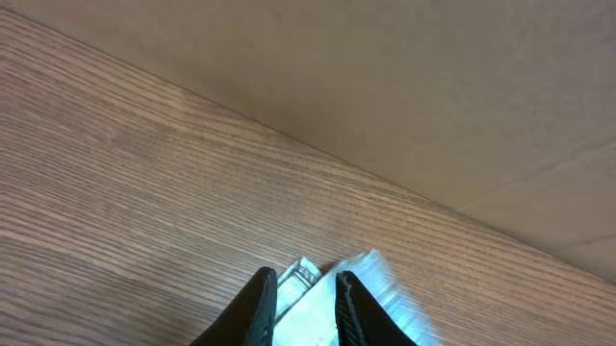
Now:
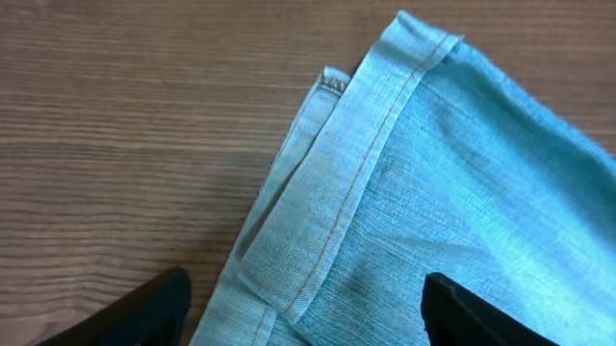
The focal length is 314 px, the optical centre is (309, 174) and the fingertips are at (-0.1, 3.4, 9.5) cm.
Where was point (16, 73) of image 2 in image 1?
[62, 184]
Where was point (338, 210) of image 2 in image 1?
out of view
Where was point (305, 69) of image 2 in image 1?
[287, 250]
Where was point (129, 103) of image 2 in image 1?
[141, 236]
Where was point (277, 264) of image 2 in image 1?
out of view
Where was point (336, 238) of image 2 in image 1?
out of view
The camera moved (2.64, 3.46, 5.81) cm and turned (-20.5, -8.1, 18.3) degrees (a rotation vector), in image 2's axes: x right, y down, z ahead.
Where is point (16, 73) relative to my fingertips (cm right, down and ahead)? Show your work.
Match in image 1: (62, 184)
Lens distortion: small
Corrected for the turn = (62, 184) rotated by (20.5, 8.1, -18.3) degrees = (122, 141)
Disparity in x = 122 − 16 = 106 px
Pixels from centre = 122 − 309 = -187 px
Depth = (focal length × move right − pixels from centre × move ahead) ÷ disparity = (314 × 2.64 − (-187) × 5.81) ÷ 106 = (828.96 − (-1086.47)) ÷ 106 = 1915.43 ÷ 106 = 18.1 cm
Right of the camera ≈ -17.1 cm
Down from the camera ≈ -5.9 cm
Offset = (right, down, depth) − fingertips = (-17.1, -5.9, 18.1) − (-0.1, 3.4, 9.5) = (-17.0, -9.3, 8.6) cm
Between the fingers? no
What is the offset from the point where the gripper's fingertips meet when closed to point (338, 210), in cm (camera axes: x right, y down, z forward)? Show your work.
Match in image 1: out of view, so can't triangulate
Depth ≈ 17.1 cm
Right of the camera = (x − centre x) × depth ÷ focal length = (338 − 309) × 17.1 ÷ 314 = 1.6 cm
Down from the camera = (y − centre y) × depth ÷ focal length = (210 − 174) × 17.1 ÷ 314 = 2.0 cm
Offset = (right, down, depth) − fingertips = (1.6, 2.0, 17.1) − (-0.1, 3.4, 9.5) = (1.7, -1.4, 7.6) cm
Between the fingers? no
